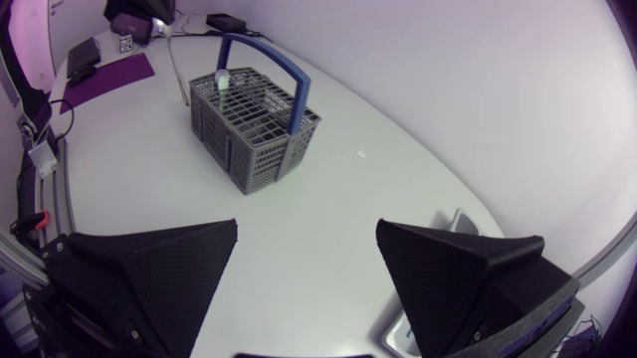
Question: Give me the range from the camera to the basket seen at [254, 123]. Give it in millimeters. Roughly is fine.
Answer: around 331 millimeters

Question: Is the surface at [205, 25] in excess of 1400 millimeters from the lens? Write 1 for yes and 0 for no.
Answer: 0

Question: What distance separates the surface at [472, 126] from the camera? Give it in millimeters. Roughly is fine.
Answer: around 558 millimeters

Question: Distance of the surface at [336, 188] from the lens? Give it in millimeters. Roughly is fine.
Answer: around 452 millimeters

